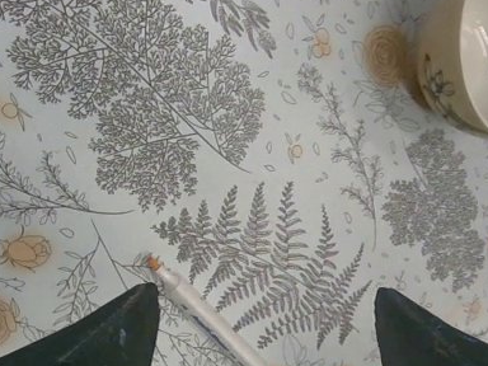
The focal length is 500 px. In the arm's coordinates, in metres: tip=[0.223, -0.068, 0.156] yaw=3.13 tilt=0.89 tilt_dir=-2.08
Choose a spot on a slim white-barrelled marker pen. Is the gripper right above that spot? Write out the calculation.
Slim white-barrelled marker pen: pixel (179, 291)
Where the gripper would land: (134, 244)
Offset right in the picture: about 0.022 m
Offset up in the picture: about -0.027 m
Picture right, in the arm's axes = (cos(yaw), sin(yaw)) = (cos(3.13), sin(3.13)) = (-1.000, 0.012)
Picture up, in the arm's axes = (-sin(yaw), cos(yaw)) = (-0.012, -1.000)
Move = offset right * picture right + offset up * picture up = 0.022 * (-1.000, 0.012) + (-0.027) * (-0.012, -1.000) = (-0.022, 0.027) m
Target = tip + move = (0.223, -0.068) + (-0.022, 0.027) = (0.201, -0.041) m
Length of the move = sqrt((-0.022)^2 + 0.027^2) = 0.035 m
Lined up (within 0.02 m)? 0.035 >= 0.02, so no
